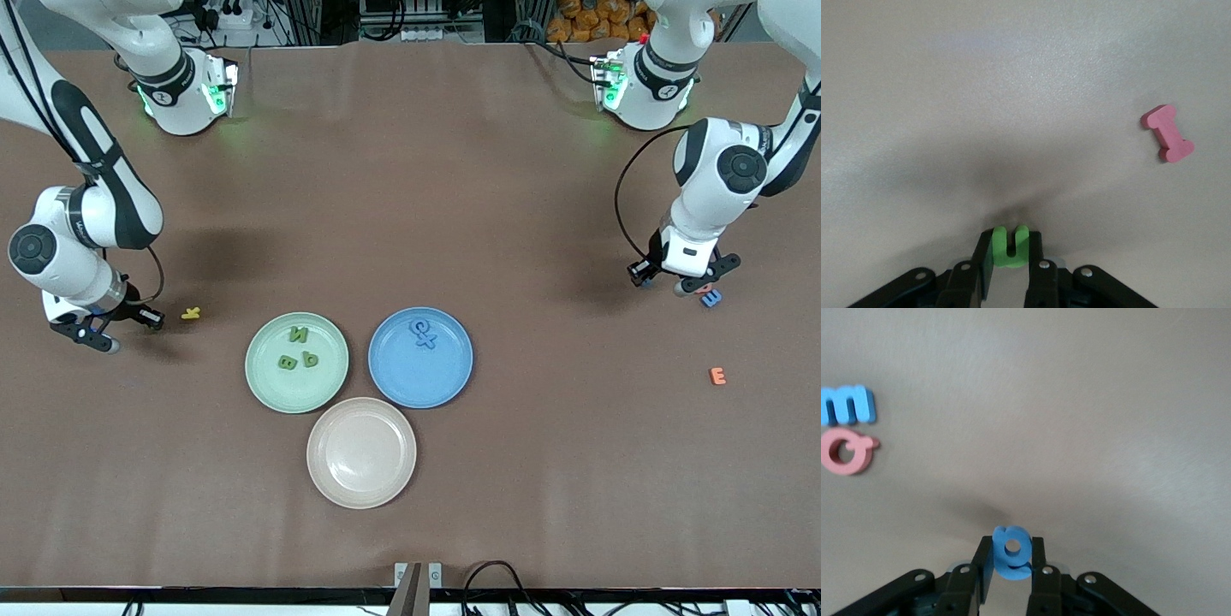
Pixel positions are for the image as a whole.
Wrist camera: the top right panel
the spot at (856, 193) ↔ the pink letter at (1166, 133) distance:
18.7 centimetres
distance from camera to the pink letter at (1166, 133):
13.9 centimetres
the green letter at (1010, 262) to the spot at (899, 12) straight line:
15.5 centimetres
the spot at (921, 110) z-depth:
14.3 centimetres
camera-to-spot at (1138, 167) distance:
15.0 centimetres
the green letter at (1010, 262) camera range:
14.7 centimetres
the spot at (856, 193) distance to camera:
15.0 centimetres
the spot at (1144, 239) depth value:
15.6 centimetres
